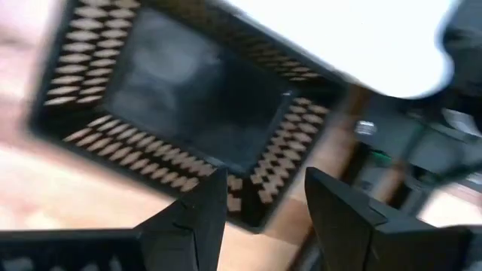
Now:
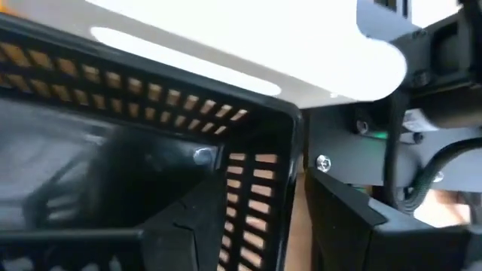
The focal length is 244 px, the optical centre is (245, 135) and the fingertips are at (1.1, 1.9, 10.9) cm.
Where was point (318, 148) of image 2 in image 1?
[368, 114]
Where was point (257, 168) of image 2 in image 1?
[315, 114]
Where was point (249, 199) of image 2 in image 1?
[302, 132]
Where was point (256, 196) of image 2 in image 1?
[307, 131]
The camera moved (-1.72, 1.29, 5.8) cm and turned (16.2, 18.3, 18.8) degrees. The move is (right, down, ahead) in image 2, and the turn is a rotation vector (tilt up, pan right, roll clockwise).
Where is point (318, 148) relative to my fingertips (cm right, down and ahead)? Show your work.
Same point in image 1: (368, 114)
Lens distortion: small
Without the rotation = (368, 114) rotated by (-16.2, -18.3, -18.8) degrees = (281, 159)
Parallax in x = 281 - 318 = -37 px
Pixels from centre = 281 - 245 = 36 px
Depth = (focal length * move right - pixels from centre * move ahead) / parallax = (244 * (-1.72) - 36 * 5.8) / (-37) = (-419.68 - 208.8) / (-37) = -628.48 / (-37) = 17.0 cm
Right of the camera = (x - centre x) * depth / focal length = (318 - 245) * 17.0 / 244 = 5.1 cm
Down from the camera = (y - centre y) * depth / focal length = (148 - 135) * 17.0 / 244 = 0.9 cm
Offset = (right, down, depth) - fingertips = (5.1, 0.9, 17.0) - (1.1, 1.9, 10.9) = (4.0, -1.0, 6.1) cm
Between the fingers? no
